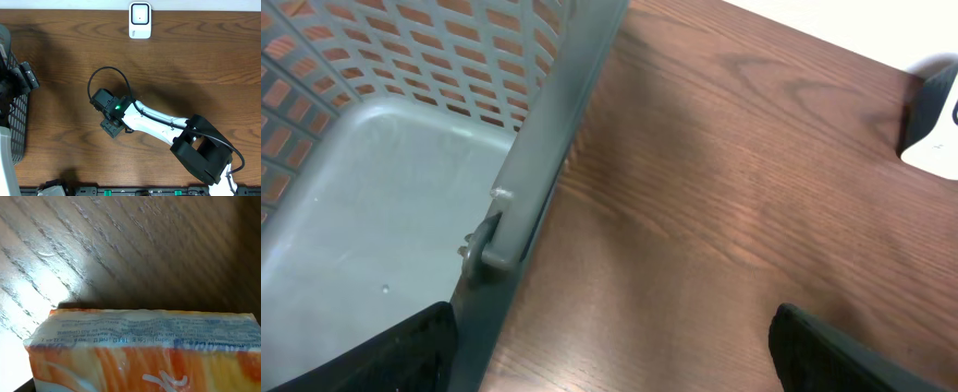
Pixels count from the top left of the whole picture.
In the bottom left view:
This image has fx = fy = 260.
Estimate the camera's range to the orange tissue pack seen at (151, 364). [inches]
2.7 in

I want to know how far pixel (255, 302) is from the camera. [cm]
9.1 cm

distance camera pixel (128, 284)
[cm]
9.3 cm

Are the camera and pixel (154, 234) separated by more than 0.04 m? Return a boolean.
True

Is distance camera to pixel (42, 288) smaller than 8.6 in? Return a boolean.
True

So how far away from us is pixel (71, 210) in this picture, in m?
0.088 m

